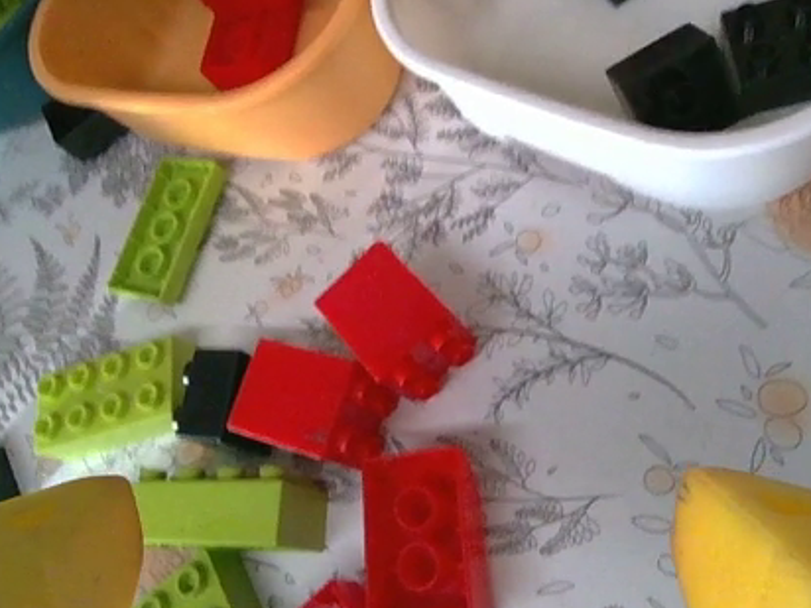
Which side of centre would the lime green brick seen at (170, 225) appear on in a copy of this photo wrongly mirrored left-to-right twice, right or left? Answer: left
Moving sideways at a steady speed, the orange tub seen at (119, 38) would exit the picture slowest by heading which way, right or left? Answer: right
